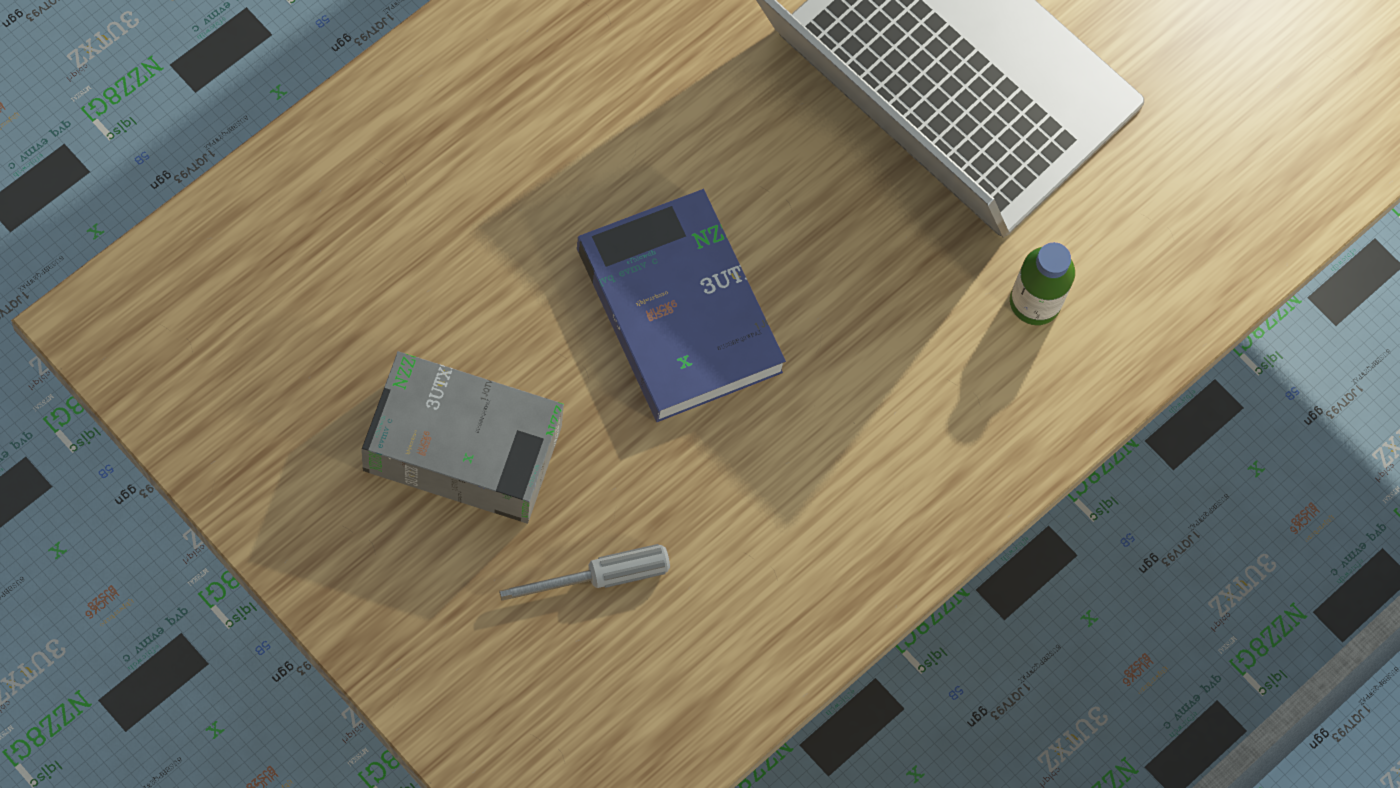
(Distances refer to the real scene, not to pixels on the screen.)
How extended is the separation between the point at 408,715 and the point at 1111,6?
38.57 inches

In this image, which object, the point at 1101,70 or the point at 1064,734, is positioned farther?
the point at 1064,734

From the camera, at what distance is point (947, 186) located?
3213mm

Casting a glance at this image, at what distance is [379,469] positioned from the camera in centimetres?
306.8

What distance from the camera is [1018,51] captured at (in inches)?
128.74

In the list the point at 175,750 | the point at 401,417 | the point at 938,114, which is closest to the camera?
the point at 401,417

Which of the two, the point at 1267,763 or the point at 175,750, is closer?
the point at 1267,763

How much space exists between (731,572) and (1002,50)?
58.9 cm

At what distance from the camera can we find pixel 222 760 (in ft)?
11.826

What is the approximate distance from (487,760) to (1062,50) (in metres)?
0.889

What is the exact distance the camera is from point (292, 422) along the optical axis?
3.099m

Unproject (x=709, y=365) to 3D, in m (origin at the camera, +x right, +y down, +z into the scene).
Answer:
(0.009, -0.026, 3.115)

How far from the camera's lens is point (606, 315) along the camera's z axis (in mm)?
3157

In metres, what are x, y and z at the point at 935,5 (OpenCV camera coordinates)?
(0.227, -0.375, 3.281)

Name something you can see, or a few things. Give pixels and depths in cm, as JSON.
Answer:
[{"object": "book", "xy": [680, 305], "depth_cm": 313.3}, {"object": "laptop", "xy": [969, 90], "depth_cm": 325.2}]

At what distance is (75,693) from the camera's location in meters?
3.618

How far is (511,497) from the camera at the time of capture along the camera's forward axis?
302.6cm

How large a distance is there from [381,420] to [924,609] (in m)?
0.519
